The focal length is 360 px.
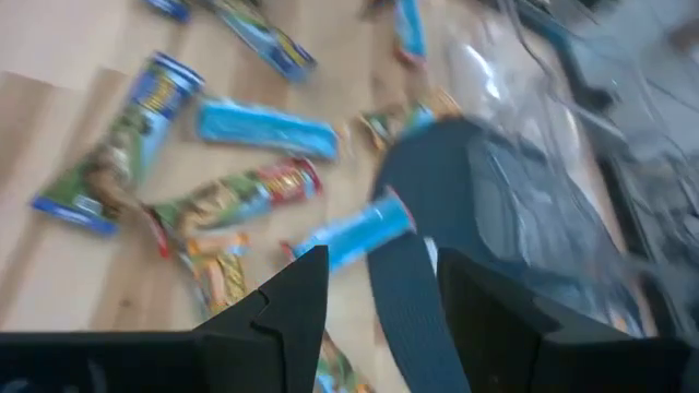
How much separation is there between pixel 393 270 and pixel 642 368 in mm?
254

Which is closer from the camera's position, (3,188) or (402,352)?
(3,188)

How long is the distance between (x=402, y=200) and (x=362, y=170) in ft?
0.152

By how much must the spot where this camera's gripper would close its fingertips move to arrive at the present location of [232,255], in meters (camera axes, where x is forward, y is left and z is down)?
(0.114, 0.086, 0.018)

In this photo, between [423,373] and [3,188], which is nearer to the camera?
[3,188]

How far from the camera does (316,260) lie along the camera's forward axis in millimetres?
93

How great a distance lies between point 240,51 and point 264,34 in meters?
0.027

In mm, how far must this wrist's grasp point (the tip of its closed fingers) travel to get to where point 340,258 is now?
145

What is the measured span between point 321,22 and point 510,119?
0.909 feet

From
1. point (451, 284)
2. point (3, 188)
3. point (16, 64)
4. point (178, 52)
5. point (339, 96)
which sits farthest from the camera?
point (339, 96)

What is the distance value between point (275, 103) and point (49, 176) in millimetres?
167

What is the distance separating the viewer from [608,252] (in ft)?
1.470

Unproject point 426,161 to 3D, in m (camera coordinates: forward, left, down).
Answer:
(0.366, -0.077, -0.038)

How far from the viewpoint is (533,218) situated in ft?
1.328

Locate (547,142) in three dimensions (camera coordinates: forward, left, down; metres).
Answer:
(0.498, -0.277, -0.079)

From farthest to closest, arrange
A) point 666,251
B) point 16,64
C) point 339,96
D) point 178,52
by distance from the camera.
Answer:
point 666,251 > point 339,96 > point 178,52 > point 16,64

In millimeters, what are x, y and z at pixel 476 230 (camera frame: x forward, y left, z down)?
(356, -125, 33)

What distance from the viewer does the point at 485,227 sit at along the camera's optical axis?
1.183 ft

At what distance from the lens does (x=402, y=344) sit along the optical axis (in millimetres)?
267

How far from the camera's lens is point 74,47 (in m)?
0.248

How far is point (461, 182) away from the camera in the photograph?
1.233 feet

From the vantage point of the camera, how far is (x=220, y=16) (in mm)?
322

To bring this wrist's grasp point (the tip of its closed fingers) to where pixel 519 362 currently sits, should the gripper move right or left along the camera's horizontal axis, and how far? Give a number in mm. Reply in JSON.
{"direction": "right", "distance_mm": 20}

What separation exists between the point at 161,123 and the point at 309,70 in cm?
14.8

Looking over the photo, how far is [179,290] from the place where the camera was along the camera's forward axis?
8.44 inches

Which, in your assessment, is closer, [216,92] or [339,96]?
[216,92]

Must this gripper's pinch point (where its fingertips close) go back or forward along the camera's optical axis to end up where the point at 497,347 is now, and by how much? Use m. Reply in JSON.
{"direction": "back", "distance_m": 0.037}
